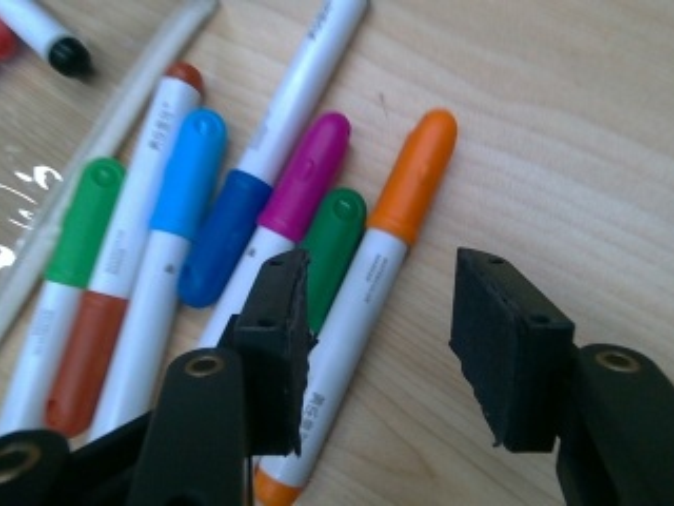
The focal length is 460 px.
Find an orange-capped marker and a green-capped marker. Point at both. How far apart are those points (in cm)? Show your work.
Orange-capped marker: pixel (375, 275), depth ≈ 14.3 cm
Green-capped marker: pixel (335, 247), depth ≈ 14.6 cm
Difference in the image plane ≈ 1.5 cm
Depth difference = 14.6 - 14.3 = 0.3 cm
Total distance = √(difference in the image plane² + depth difference²) = √(1.5² + 0.3²) = 1.5 cm
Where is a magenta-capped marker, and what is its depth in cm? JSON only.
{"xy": [304, 195], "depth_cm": 15.1}
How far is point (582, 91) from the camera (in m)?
0.16
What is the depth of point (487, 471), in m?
0.14
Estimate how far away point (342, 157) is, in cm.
15.7
